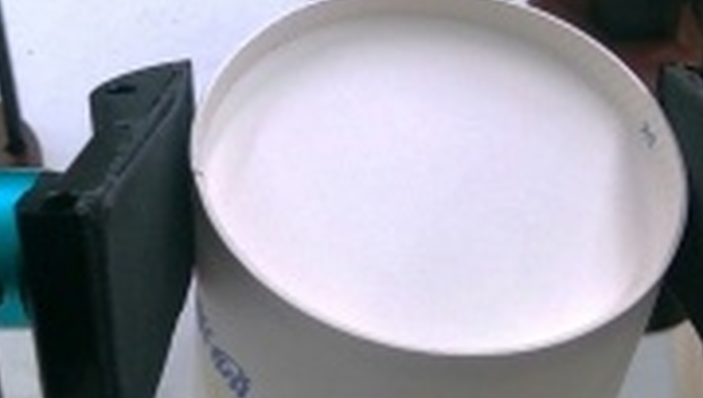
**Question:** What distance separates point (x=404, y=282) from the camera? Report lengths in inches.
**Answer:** 3 in

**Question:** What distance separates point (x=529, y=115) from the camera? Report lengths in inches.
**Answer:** 4 in

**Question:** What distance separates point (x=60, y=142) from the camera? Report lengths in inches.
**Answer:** 14 in

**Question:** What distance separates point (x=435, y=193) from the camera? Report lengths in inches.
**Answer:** 4 in

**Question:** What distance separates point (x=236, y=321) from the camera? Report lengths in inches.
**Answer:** 3 in

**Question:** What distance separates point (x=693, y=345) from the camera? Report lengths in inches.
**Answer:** 12 in

